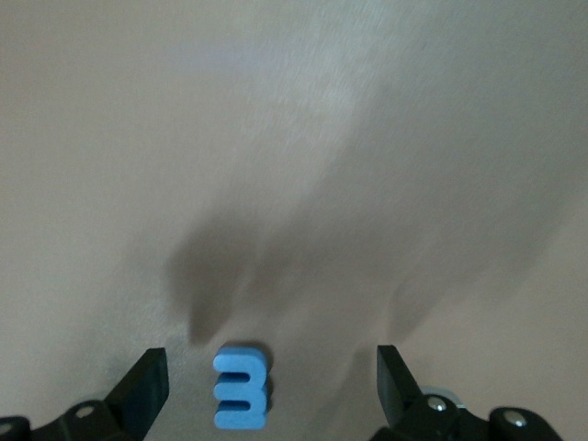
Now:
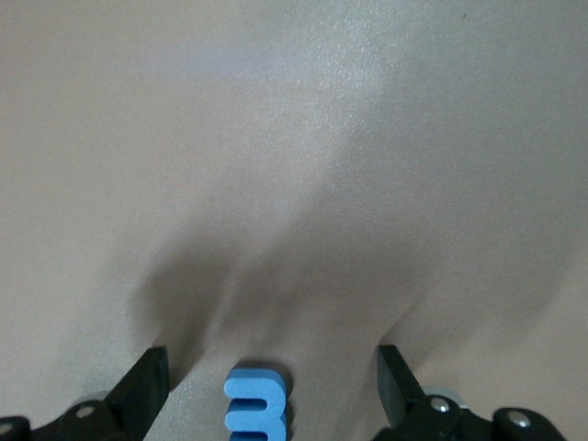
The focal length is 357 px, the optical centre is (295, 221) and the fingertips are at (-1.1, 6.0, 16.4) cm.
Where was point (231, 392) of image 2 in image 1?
[219, 367]
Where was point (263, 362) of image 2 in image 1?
[248, 342]
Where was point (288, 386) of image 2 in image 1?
[268, 362]
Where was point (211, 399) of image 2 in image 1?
[202, 373]
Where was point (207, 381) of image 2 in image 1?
[198, 358]
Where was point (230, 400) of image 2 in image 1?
[218, 373]
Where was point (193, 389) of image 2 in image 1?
[186, 364]
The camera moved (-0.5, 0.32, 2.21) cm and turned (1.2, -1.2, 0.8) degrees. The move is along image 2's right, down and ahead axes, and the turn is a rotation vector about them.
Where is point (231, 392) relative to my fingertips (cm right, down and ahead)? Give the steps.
In image 1: (219, 367)
Lens distortion: small
With the camera's turn undone = (219, 367) rotated by (-1.2, 1.2, -0.8) degrees = (228, 376)
Shift in y = 376 - 392 = -16 px
Pixels from centre = 376 - 221 = 155 px
Depth = (focal length * move down - pixels from centre * move ahead) / shift = (357 * 0.32 - 155 * 2.21) / (-16) = (114.24 - 342.55) / (-16) = -228.31 / (-16) = 14.3 cm
Right of the camera = (x - centre x) * depth / focal length = (231 - 295) * 14.3 / 357 = -2.6 cm
Down from the camera = (y - centre y) * depth / focal length = (392 - 221) * 14.3 / 357 = 6.8 cm
Offset = (right, down, depth) - fingertips = (-2.6, 6.8, 14.3) - (-1.1, 6.0, 16.4) = (-1.5, 0.8, -2.1) cm
Is that point where the fingertips would close? yes
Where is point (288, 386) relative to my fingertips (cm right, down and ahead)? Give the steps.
In image 1: (268, 362)
Lens distortion: small
With the camera's turn undone = (268, 362) rotated by (-1.2, 1.2, -0.8) degrees = (277, 371)
Shift in y = 371 - 386 = -15 px
Pixels from centre = 371 - 221 = 150 px
Depth = (focal length * move down - pixels from centre * move ahead) / shift = (357 * 0.32 - 150 * 2.21) / (-15) = (114.24 - 331.5) / (-15) = -217.26 / (-15) = 14.5 cm
Right of the camera = (x - centre x) * depth / focal length = (288 - 295) * 14.5 / 357 = -0.3 cm
Down from the camera = (y - centre y) * depth / focal length = (386 - 221) * 14.5 / 357 = 6.7 cm
Offset = (right, down, depth) - fingertips = (-0.3, 6.7, 14.5) - (-1.1, 6.0, 16.4) = (0.8, 0.7, -1.9) cm
Is that point where the fingertips would close? yes
